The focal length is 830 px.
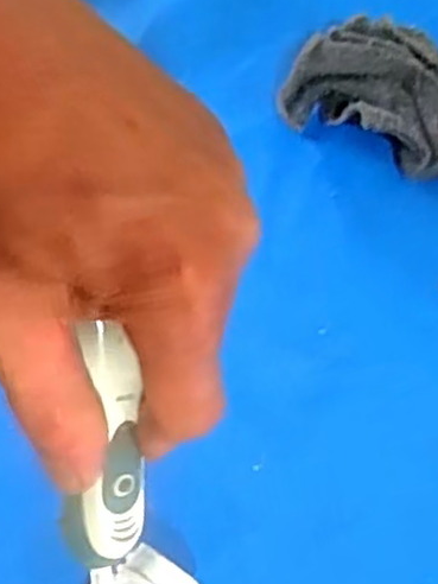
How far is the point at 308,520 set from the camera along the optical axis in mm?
314

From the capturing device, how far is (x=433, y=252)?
0.37 m

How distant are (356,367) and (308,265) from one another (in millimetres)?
52

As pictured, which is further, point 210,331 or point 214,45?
point 214,45

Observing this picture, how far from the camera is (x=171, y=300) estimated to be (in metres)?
0.20

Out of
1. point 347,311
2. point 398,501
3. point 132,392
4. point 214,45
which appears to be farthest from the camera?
point 214,45

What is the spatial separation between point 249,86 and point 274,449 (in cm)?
18.1

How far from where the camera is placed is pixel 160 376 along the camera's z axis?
8.45 inches

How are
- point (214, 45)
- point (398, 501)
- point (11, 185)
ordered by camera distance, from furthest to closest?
1. point (214, 45)
2. point (398, 501)
3. point (11, 185)

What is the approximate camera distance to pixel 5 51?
19.6 cm

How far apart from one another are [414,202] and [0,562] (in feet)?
0.77

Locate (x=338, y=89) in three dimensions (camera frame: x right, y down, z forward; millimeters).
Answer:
(54, -91, 379)

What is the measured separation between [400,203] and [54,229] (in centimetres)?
22.2

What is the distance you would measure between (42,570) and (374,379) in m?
0.15

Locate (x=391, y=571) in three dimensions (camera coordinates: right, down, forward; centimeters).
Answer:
(6.5, 10.6, 30.4)

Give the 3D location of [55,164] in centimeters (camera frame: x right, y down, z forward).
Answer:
(-3.7, -2.8, 19.2)

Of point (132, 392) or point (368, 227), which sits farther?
point (368, 227)

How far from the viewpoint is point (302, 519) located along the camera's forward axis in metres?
0.31

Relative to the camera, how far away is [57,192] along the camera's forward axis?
193mm

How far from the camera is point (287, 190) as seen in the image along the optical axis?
382 mm

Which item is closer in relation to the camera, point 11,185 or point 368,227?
point 11,185

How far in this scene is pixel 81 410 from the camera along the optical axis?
9.26 inches
